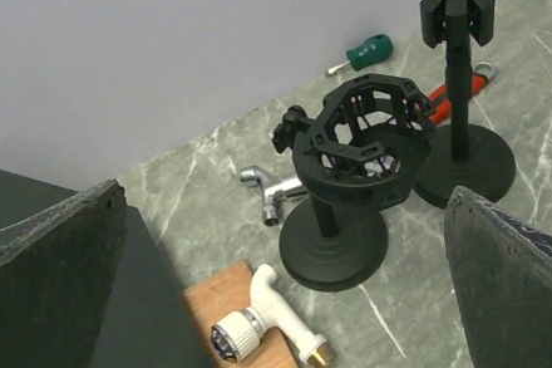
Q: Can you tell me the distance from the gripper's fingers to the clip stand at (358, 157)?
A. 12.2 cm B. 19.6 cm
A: B
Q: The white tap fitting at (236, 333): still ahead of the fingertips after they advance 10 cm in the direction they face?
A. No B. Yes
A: A
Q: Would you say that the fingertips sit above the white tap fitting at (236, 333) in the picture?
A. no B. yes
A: B
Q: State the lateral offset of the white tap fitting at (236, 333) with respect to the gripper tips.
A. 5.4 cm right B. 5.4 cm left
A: B
